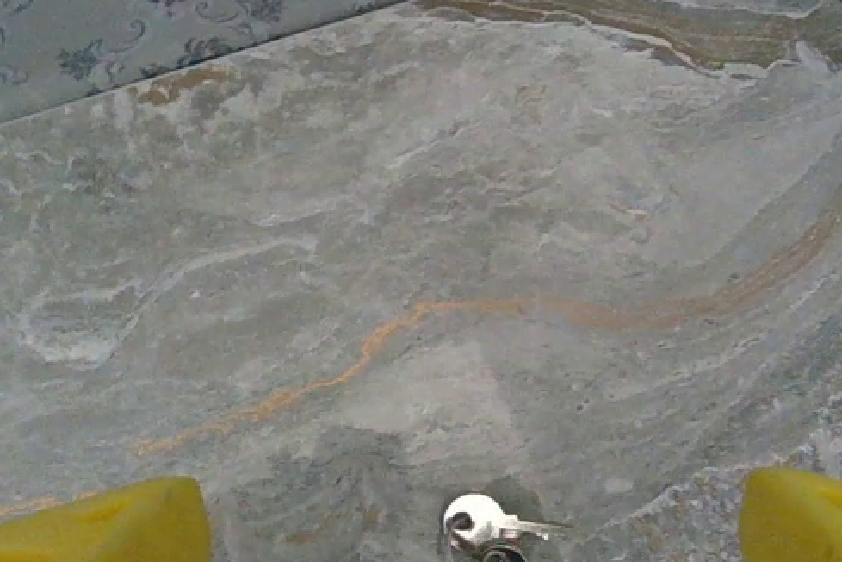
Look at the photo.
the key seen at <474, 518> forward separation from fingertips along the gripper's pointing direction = 4 centimetres
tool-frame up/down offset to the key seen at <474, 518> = down: 5 centimetres
